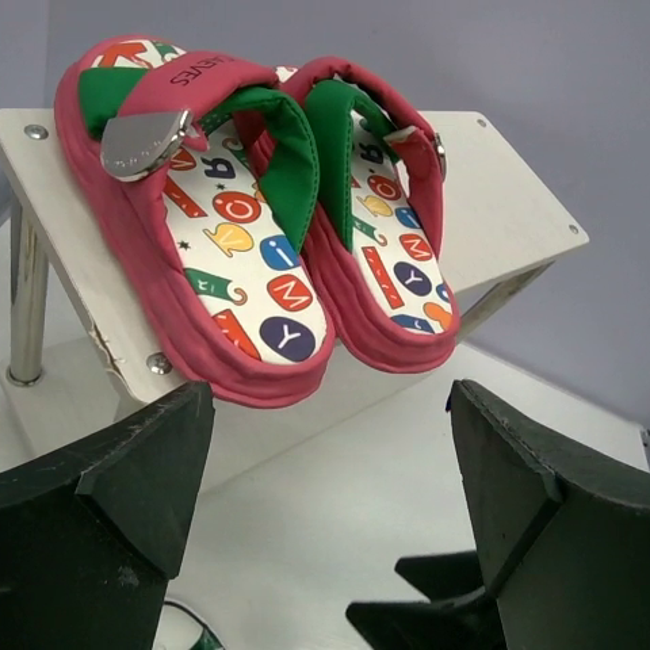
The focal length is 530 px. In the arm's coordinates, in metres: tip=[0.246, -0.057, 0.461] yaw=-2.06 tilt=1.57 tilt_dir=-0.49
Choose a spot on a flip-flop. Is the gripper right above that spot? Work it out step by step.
Flip-flop: at (205, 233)
Going straight down, the gripper lands at: (112, 639)
Offset right in the image ≈ -0.039 m (measured in the arm's xy plane; from this camera angle, the point appears right of the landing spot)
Offset up in the image ≈ 0.116 m
Image right, in the arm's axes = (cos(yaw), sin(yaw)) = (cos(-2.06), sin(-2.06)) = (-0.470, -0.883)
Image up, in the arm's axes = (-sin(yaw), cos(yaw)) = (0.883, -0.470)
Move = offset right * image right + offset up * image up = -0.039 * (-0.470, -0.883) + 0.116 * (0.883, -0.470) = (0.121, -0.020) m
New position = tip + move = (0.246, -0.057) + (0.121, -0.020) = (0.367, -0.077) m
Distance to move = sqrt(0.121^2 + (-0.020)^2) = 0.123 m
Lined up (within 0.02 m)? 0.123 >= 0.02, so no
